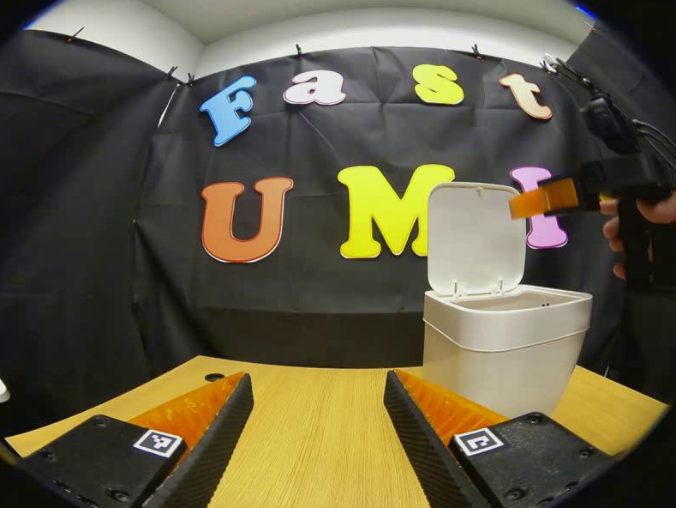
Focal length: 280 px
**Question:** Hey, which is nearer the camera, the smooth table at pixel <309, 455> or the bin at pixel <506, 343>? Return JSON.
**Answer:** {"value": "bin"}

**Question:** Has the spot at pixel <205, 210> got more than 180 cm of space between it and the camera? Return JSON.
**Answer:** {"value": false}

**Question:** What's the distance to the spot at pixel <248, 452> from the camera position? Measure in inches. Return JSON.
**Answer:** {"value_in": 11.3}

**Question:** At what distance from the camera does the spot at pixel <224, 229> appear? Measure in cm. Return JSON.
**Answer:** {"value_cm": 75.5}

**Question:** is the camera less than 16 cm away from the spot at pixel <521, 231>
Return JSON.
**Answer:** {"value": false}

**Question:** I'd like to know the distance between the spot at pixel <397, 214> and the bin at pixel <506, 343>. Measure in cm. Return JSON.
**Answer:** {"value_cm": 56.6}

